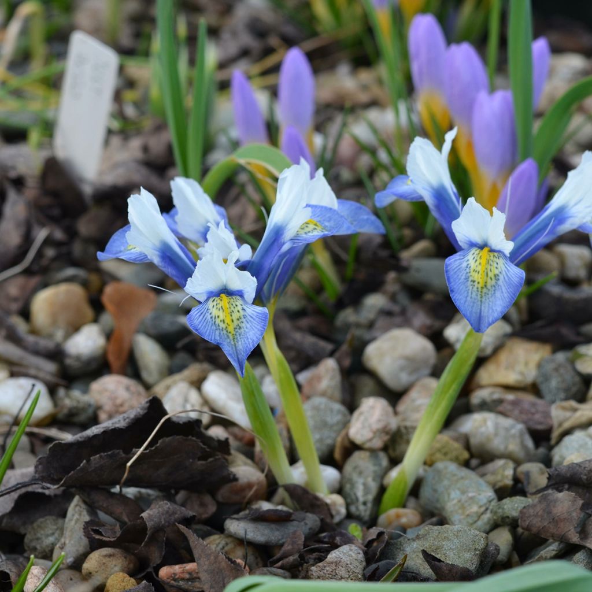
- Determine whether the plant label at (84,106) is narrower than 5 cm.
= Yes
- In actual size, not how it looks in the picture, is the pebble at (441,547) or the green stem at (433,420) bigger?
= green stem
